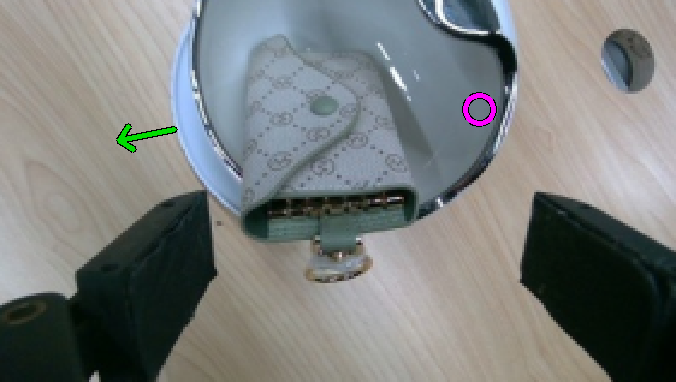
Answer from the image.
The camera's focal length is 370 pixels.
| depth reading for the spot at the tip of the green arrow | 20.4cm |
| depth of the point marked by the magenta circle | 14.5cm |
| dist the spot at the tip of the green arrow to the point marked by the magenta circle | 18.6cm |
